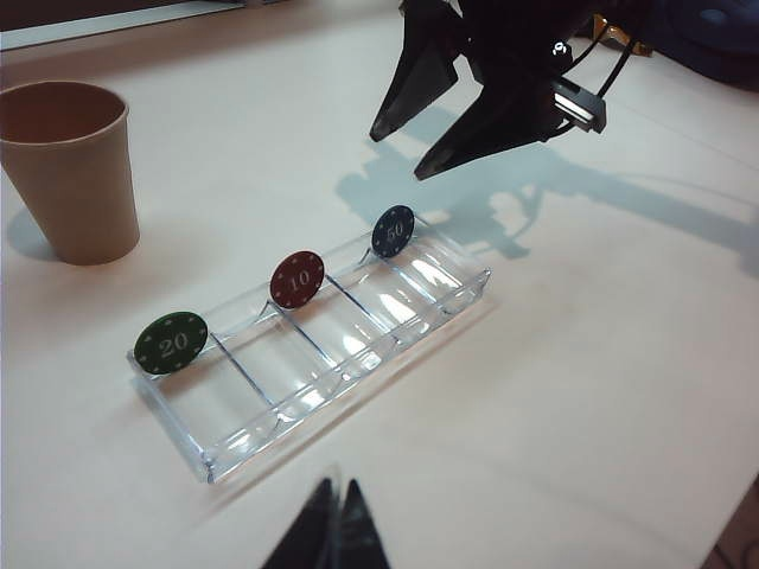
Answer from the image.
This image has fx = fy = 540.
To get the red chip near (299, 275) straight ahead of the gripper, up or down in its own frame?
The gripper should go down.
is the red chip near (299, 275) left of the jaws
Yes.
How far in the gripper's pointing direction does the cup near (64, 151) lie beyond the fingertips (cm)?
21.1 cm along the approach axis.
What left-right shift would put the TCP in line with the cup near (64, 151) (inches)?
Probably 6.3 in to the left.
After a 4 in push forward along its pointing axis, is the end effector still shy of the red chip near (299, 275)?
Yes.
